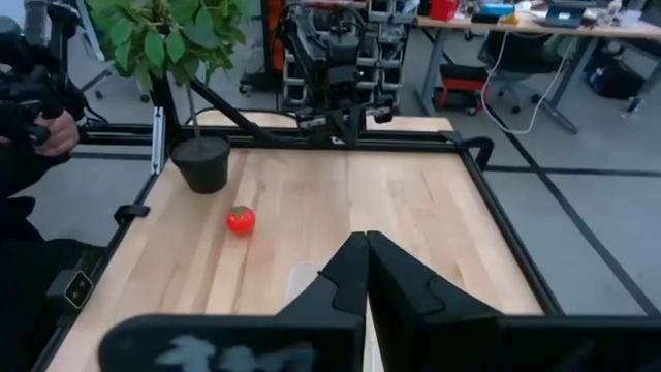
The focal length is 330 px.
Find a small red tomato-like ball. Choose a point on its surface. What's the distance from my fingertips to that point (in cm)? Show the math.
Where the fingertips would meet: at (364, 243), depth ≈ 10.9 cm
Small red tomato-like ball: at (240, 220), depth ≈ 60.0 cm
Ahead = object depth - fingertip depth = 60.0 - 10.9 = 49.1 cm
Right of the fingertips ≈ -17.6 cm
Down from the fingertips ≈ 4.2 cm
Straight-line distance = √(ahead² + right² + down²) = √(49.1² + (-17.6)² + 4.2²) = 52.3 cm
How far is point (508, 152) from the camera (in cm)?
238.8
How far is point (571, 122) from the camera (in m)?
2.701
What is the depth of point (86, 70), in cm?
279.9
